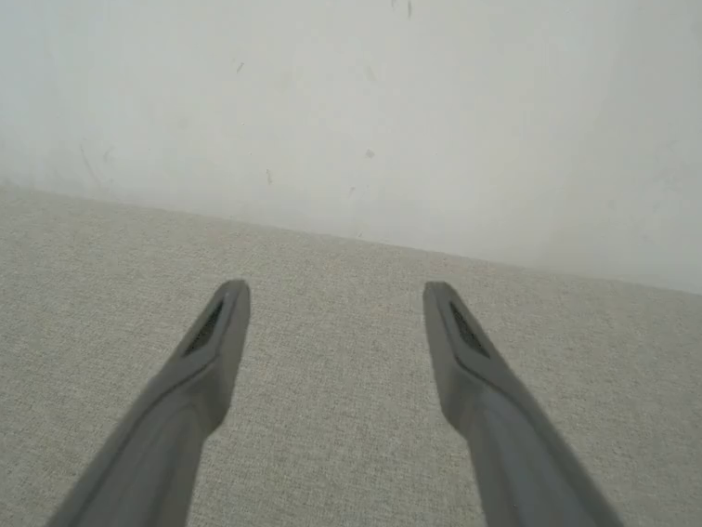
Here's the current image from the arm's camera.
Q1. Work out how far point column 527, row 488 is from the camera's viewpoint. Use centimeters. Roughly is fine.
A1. Maybe 6 centimeters.

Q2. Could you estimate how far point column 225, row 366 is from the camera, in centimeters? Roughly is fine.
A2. Estimated at 9 centimeters.

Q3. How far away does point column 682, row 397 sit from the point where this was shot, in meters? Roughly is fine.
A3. 0.30 meters.

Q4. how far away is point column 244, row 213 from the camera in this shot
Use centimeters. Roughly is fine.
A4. It's about 61 centimeters away.

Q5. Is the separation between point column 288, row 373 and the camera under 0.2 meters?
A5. nope

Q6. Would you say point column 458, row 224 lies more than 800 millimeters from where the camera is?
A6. nope

